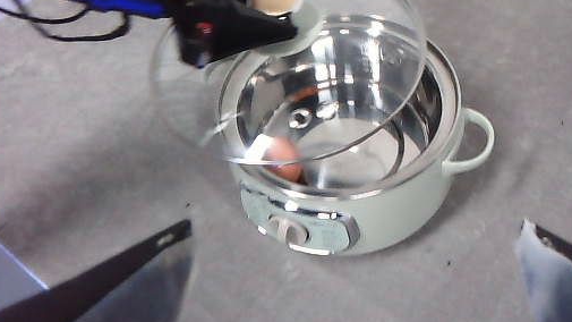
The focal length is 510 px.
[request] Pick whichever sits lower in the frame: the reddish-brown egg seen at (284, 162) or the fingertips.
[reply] The fingertips
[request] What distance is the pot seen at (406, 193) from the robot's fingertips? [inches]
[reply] Around 12.7 inches
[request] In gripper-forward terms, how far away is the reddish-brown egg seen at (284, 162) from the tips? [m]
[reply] Around 0.318 meters
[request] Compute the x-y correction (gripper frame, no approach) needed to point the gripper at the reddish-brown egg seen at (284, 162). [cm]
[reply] 6.7 centimeters left / 12.4 centimeters down
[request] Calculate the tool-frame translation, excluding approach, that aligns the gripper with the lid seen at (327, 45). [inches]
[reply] 1.3 inches left / 1.6 inches down
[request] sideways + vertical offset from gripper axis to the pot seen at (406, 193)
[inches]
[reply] 1.7 inches right / 5.5 inches down
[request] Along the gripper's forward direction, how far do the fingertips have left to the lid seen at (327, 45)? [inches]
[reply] Around 17.5 inches
